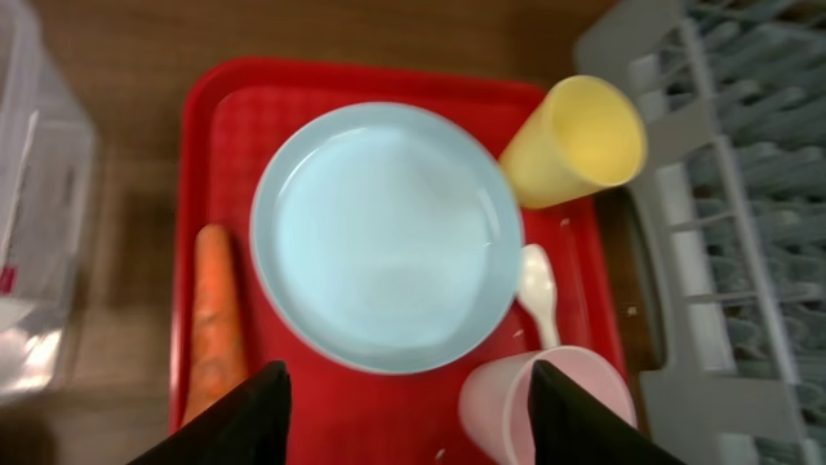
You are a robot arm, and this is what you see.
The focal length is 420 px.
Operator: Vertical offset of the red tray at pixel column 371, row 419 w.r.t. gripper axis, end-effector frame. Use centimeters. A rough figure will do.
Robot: 15 down
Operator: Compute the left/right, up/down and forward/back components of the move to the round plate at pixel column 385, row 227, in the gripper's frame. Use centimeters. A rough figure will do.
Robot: 2 left / 5 down / 20 forward
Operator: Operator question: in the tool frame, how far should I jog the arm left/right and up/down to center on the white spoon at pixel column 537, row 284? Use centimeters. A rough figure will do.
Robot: 9 right / 10 down
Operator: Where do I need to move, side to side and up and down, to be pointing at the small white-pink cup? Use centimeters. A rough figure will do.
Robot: 4 right / 10 down
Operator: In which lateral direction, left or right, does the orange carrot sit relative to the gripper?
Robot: left
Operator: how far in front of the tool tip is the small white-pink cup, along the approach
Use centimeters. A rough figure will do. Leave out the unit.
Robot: 8
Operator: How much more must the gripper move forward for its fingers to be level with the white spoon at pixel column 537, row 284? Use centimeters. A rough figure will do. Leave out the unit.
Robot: 19
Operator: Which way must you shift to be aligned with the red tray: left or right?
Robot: left
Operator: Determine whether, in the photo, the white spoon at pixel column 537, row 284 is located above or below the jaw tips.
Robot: Above
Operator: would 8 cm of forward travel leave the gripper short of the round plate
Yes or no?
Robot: Yes
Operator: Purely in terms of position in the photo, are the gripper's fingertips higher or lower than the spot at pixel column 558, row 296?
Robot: Lower
